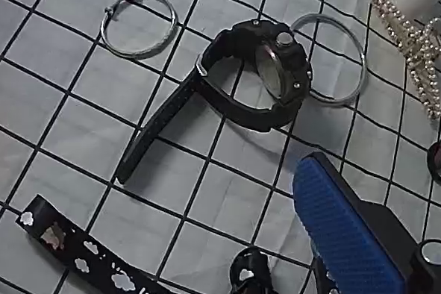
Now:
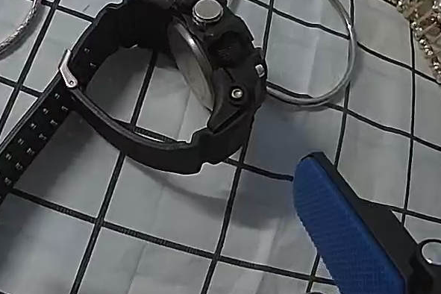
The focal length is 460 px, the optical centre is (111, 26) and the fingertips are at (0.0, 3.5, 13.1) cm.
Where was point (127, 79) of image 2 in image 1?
[226, 76]
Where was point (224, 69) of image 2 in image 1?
[291, 72]
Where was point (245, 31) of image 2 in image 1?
[303, 52]
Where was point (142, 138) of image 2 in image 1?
[242, 106]
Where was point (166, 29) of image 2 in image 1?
[256, 48]
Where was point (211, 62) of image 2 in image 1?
[284, 67]
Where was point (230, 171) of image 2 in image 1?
[283, 138]
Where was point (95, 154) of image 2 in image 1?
[207, 118]
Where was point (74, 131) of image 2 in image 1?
[196, 104]
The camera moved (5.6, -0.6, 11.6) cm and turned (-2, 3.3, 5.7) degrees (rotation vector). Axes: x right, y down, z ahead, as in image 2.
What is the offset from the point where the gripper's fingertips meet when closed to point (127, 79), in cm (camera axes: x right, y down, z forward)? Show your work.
Same point in image 1: (226, 76)
Lens distortion: too large to triangulate
Depth by eye ~ 18.7 cm
Right of the camera = (x - centre x) * depth / focal length = (127 - 111) * 18.7 / 460 = 0.7 cm
Down from the camera = (y - centre y) * depth / focal length = (79 - 26) * 18.7 / 460 = 2.2 cm
Offset = (right, down, depth) - fingertips = (0.7, 2.2, 18.7) - (0.0, 3.5, 13.1) = (0.7, -1.3, 5.6) cm
Between the fingers? no
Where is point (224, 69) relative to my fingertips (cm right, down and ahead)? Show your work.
Same point in image 1: (291, 72)
Lens distortion: too large to triangulate
Depth by eye ~ 14.3 cm
Right of the camera = (x - centre x) * depth / focal length = (224 - 111) * 14.3 / 460 = 3.5 cm
Down from the camera = (y - centre y) * depth / focal length = (69 - 26) * 14.3 / 460 = 1.3 cm
Offset = (right, down, depth) - fingertips = (3.5, 1.3, 14.3) - (0.0, 3.5, 13.1) = (3.5, -2.2, 1.2) cm
Between the fingers? no
